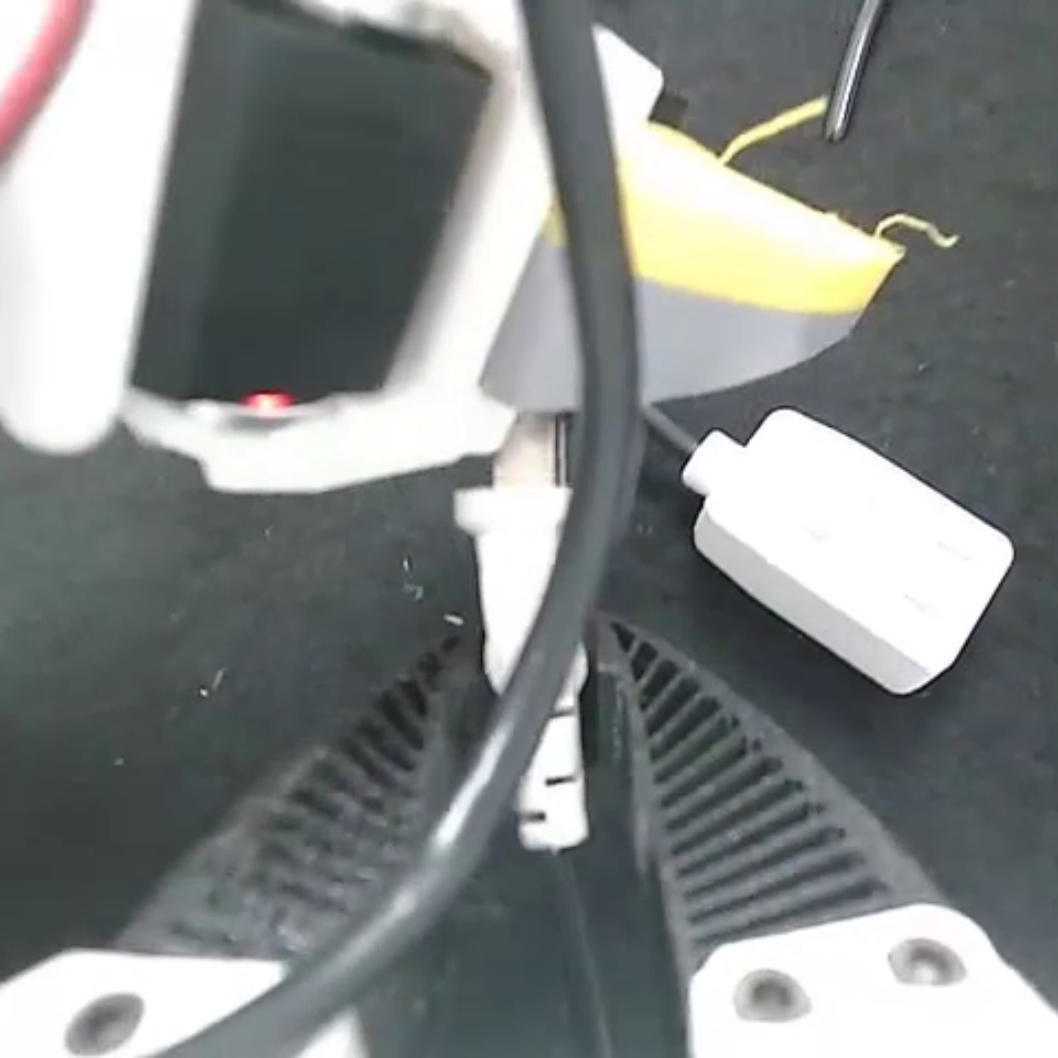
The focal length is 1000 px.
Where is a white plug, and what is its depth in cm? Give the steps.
Position in the image: (869, 560)
Edge pixels: (700, 448), (971, 629)
Size in pixels = √((971 - 700)² + (629 - 448)²) = 326 px
Physical size ≈ 5.5 cm
Distance from the camera = focal length · physical size / size in pixels = 1000 · 5.5 / 326 = 16.9 cm
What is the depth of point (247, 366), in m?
0.085
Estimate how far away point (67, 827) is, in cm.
16.1
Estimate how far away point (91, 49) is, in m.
0.068
